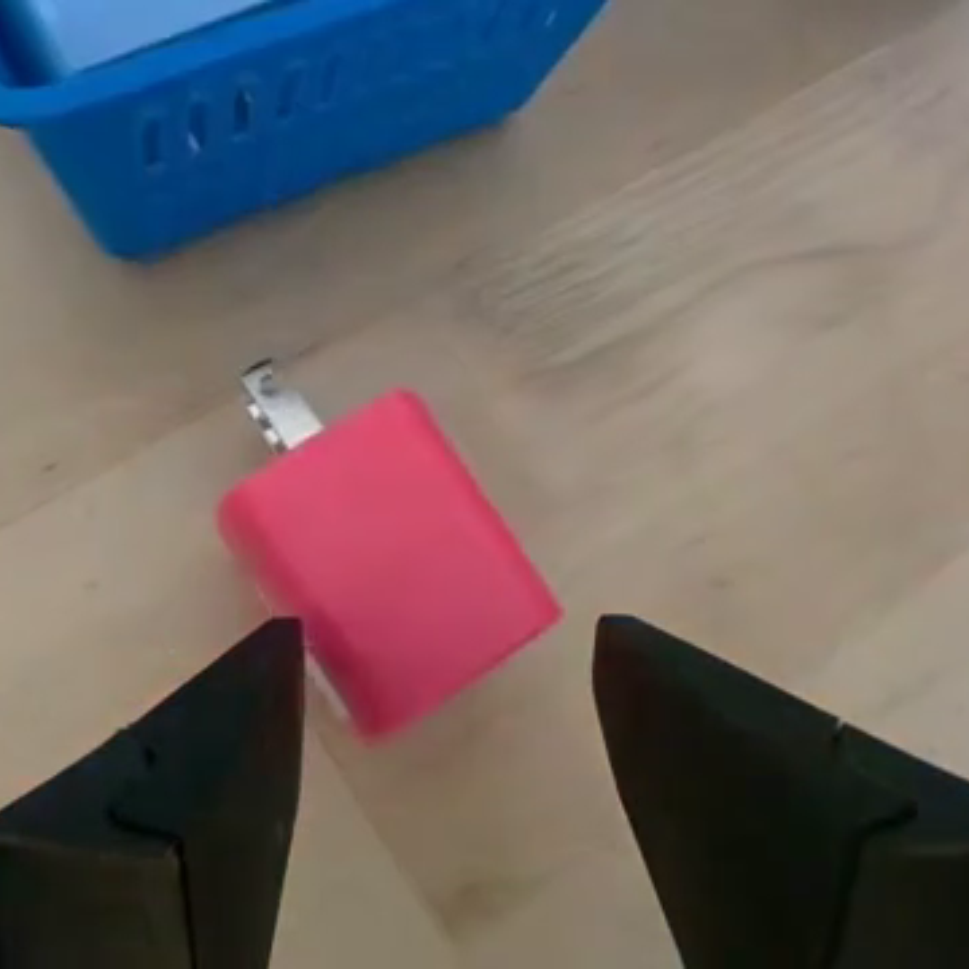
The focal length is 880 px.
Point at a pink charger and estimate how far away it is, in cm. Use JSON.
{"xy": [367, 534], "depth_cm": 11.1}
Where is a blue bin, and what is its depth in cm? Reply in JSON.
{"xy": [192, 133], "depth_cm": 12.7}
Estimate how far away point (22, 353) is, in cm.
14.7
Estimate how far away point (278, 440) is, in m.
0.15
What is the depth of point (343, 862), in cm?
12.9
